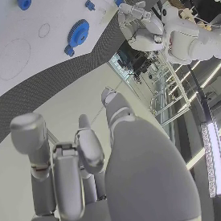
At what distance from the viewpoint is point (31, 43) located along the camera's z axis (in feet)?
0.490

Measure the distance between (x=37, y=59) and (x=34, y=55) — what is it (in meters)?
0.012

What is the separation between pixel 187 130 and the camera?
205.9 centimetres

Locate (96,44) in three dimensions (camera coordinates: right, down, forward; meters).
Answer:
(-0.058, -0.211, 0.408)

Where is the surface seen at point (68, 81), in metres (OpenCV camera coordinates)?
(-0.175, -0.099, 0.429)

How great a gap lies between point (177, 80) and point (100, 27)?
1.108m

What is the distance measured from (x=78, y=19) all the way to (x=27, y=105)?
0.722 ft

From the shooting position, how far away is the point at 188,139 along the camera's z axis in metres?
1.927

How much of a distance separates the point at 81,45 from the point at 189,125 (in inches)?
103.68

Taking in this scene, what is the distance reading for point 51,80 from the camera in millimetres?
300

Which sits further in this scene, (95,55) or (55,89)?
(95,55)

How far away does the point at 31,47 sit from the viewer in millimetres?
156

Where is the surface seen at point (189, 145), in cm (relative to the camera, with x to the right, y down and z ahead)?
(165.7, 52.9, 181.9)

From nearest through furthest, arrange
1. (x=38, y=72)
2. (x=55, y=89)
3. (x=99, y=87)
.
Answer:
(x=38, y=72) < (x=55, y=89) < (x=99, y=87)

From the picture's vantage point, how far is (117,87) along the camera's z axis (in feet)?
3.584

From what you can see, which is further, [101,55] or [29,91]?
[101,55]

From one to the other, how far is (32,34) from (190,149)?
2490 millimetres

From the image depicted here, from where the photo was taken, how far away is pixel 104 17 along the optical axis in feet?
0.976

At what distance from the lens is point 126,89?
44.46 inches

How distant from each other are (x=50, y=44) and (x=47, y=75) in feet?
0.281

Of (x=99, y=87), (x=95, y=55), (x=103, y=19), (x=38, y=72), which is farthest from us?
(x=99, y=87)

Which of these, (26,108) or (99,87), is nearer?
(26,108)

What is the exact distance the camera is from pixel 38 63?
20.1 centimetres
